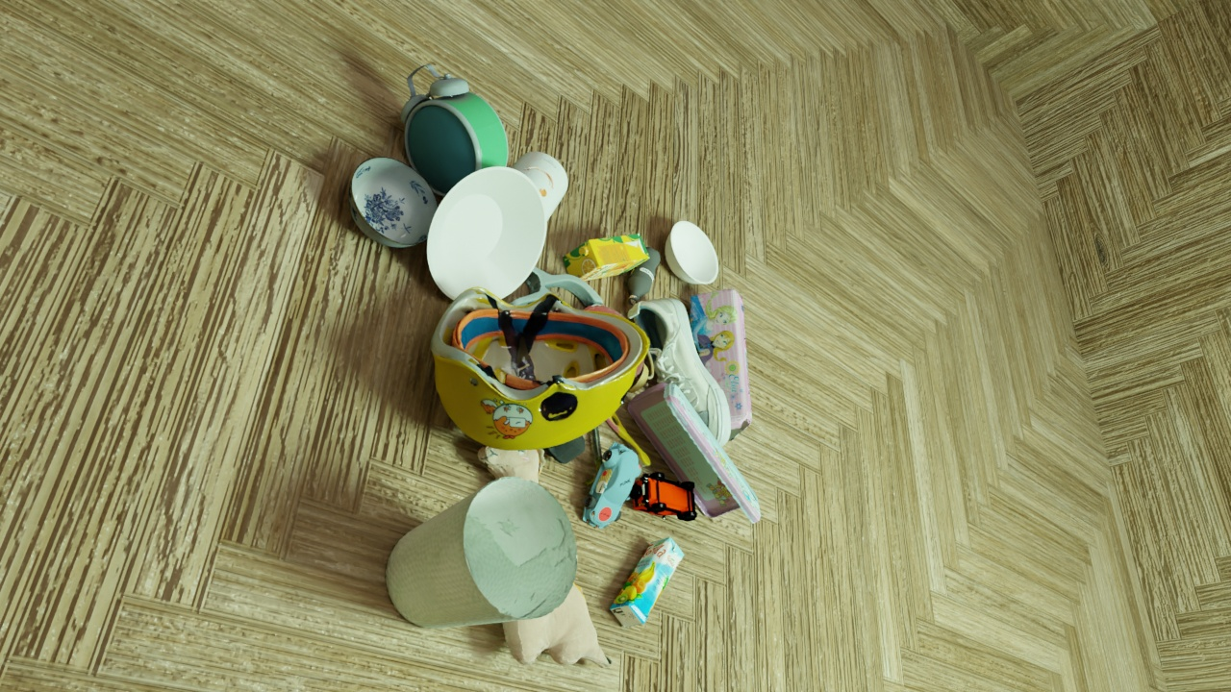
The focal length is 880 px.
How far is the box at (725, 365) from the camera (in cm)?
136.7
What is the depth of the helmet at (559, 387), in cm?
99.9
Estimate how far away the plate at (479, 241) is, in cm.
107.8
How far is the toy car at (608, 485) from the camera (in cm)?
110.5
